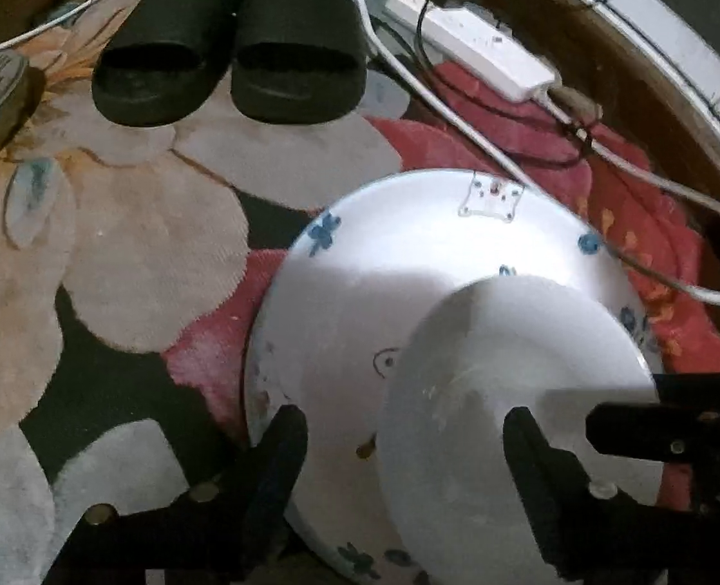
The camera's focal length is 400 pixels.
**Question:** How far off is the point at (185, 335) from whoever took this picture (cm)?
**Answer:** That's 17 centimeters.

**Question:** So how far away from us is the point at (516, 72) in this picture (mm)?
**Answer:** About 308 millimeters from the camera.

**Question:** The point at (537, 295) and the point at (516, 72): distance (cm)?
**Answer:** It's about 29 centimeters.

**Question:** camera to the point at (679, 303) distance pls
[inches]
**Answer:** Estimated at 11 inches.

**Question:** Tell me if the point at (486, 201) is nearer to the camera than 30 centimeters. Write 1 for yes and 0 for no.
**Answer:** 1

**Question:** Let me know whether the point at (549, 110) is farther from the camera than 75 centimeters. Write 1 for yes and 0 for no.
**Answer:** 0

